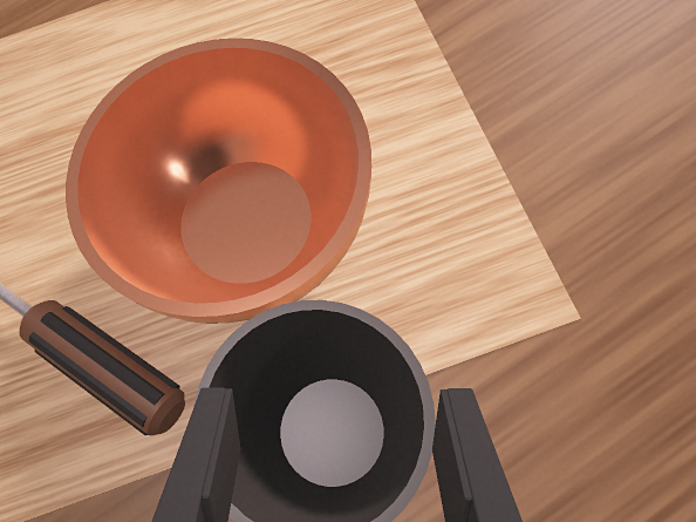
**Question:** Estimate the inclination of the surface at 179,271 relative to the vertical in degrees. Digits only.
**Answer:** 42

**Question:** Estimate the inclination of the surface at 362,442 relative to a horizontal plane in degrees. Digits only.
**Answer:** 0

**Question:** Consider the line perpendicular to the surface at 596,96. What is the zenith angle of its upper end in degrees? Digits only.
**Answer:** 0

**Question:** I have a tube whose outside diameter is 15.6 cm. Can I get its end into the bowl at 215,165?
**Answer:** no

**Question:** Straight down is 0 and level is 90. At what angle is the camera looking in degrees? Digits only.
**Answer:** 20

